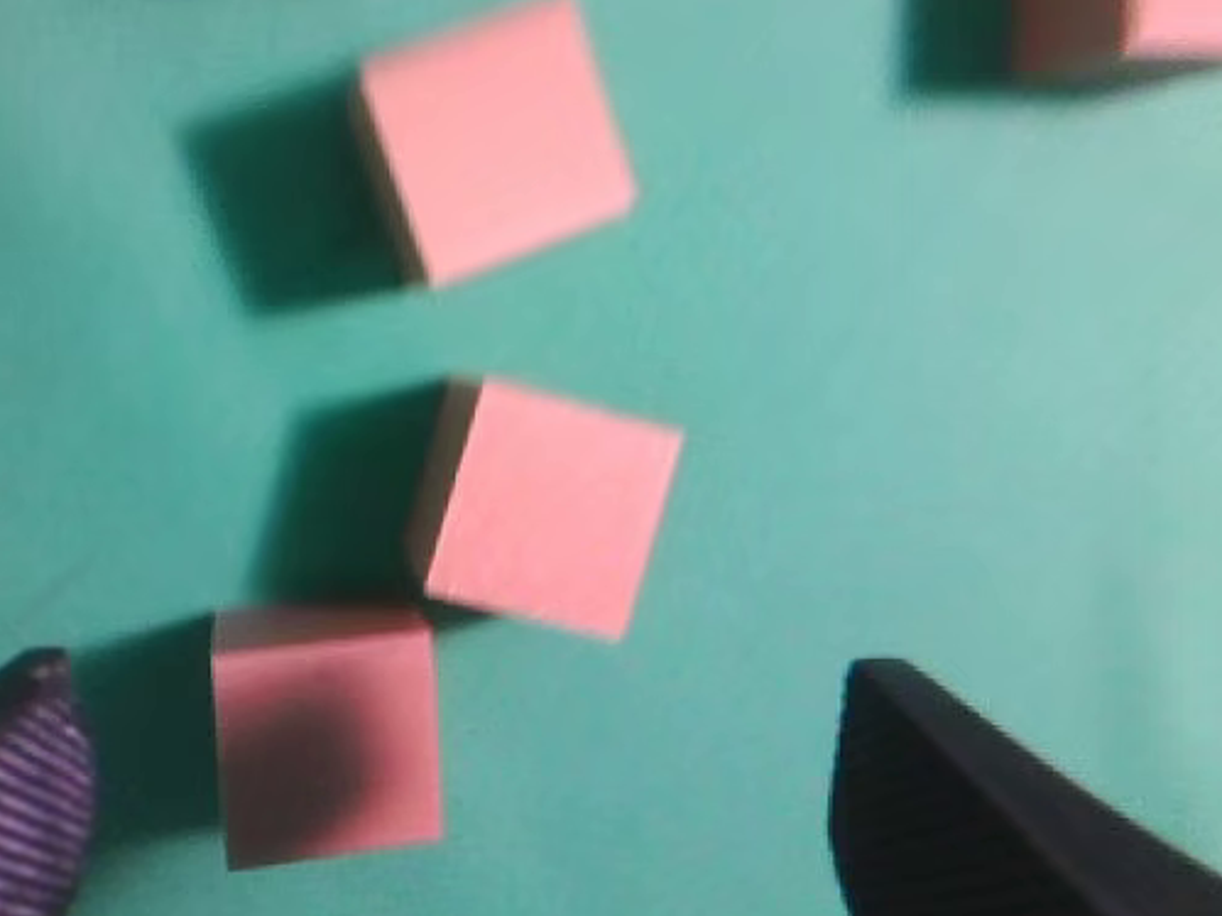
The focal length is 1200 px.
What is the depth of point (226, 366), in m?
0.194
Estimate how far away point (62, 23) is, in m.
0.184
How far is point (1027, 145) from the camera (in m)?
0.213
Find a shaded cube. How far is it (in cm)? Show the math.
Position in the image: (329, 735)
Edge pixels: (319, 612), (336, 856)
Size in pixels = sqrt((336 - 319)^2 + (856 - 612)^2) = 245 px
Actual size: about 3.5 cm
Distance = focal length * actual size / size in pixels = 1200 * 3.5 / 245 = 17.1 cm
